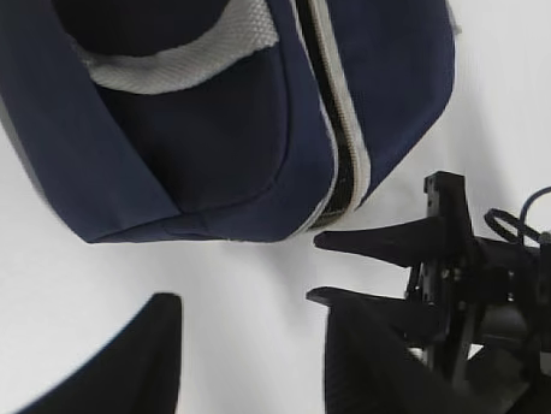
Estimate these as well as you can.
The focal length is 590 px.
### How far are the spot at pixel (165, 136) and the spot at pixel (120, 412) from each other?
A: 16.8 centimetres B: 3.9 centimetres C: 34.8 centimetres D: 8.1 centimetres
A

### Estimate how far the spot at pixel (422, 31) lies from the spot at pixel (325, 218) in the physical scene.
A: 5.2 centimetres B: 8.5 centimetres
B

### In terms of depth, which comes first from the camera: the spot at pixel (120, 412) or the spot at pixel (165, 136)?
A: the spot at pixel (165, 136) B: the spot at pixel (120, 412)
B

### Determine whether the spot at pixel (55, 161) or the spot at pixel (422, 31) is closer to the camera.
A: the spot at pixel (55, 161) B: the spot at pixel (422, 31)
B

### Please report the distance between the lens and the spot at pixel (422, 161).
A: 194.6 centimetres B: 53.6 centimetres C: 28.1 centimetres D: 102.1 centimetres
B

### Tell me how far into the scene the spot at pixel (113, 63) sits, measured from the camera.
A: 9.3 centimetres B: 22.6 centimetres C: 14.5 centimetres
B

